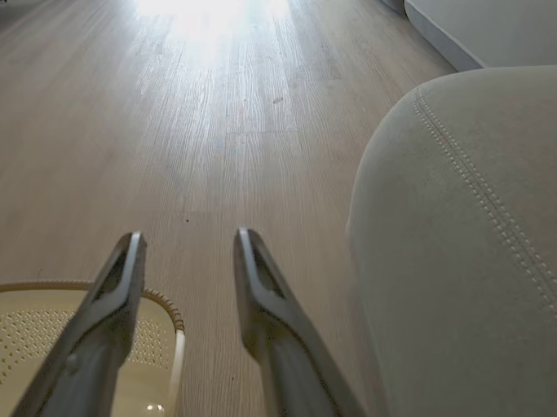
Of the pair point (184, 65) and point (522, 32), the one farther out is point (184, 65).
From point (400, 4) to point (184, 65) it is 83.5cm.
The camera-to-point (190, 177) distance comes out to 85.9cm.
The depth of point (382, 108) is 109.0cm.
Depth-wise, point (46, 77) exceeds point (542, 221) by 93.6cm.
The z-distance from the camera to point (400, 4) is 154.8cm.
